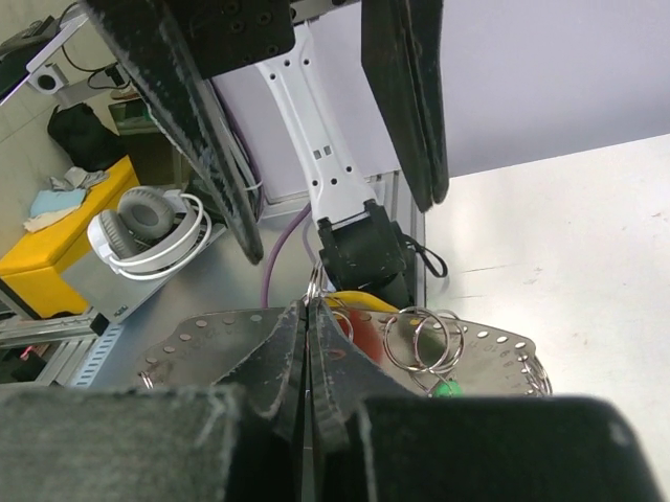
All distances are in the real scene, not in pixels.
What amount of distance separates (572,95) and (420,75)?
0.634m

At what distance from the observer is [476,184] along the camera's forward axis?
0.665 m

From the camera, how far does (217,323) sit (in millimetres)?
160

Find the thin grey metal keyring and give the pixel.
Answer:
(315, 284)

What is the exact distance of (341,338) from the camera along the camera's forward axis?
0.351ft

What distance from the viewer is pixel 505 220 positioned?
1.919 feet

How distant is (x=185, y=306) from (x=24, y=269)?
191.7 centimetres

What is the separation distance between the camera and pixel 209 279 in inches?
27.72

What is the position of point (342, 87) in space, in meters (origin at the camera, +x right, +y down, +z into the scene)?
(0.011, -0.248, 0.686)

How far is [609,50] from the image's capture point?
609mm

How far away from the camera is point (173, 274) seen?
721mm

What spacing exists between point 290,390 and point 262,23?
0.135 m

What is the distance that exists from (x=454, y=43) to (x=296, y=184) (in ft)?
1.105

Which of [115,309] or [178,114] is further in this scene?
[115,309]

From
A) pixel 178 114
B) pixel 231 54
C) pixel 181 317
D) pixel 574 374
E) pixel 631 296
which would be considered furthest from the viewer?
pixel 181 317

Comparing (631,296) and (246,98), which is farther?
(246,98)

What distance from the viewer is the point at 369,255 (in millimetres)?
452

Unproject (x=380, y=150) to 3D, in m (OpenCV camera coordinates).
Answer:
(0.074, -0.166, 0.751)
